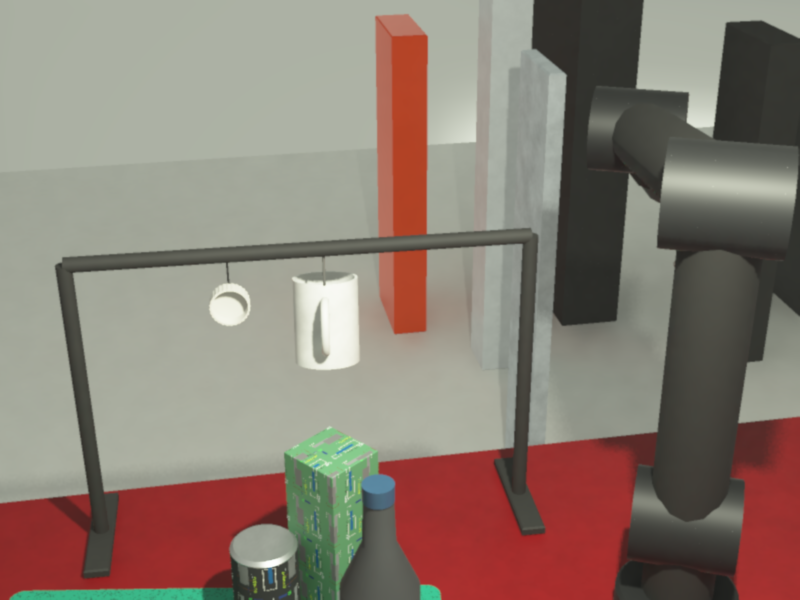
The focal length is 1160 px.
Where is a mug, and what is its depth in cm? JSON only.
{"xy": [326, 320], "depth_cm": 132.5}
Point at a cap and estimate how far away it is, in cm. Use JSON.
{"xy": [229, 304], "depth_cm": 134.1}
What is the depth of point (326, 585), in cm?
127.9
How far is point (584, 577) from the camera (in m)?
1.382
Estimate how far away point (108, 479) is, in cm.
315.0
